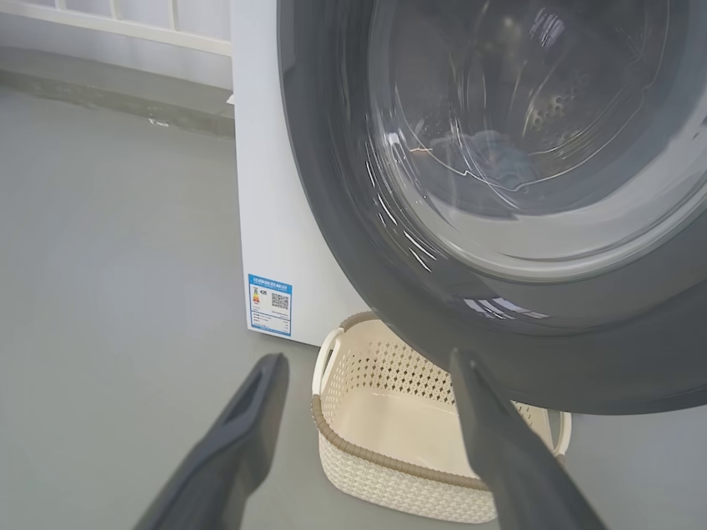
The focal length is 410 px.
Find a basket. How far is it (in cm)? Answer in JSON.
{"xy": [383, 402], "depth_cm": 57.9}
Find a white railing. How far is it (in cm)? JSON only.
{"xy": [112, 23], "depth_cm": 101.1}
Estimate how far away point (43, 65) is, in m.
1.086
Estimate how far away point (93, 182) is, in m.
0.840
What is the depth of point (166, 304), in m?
0.643
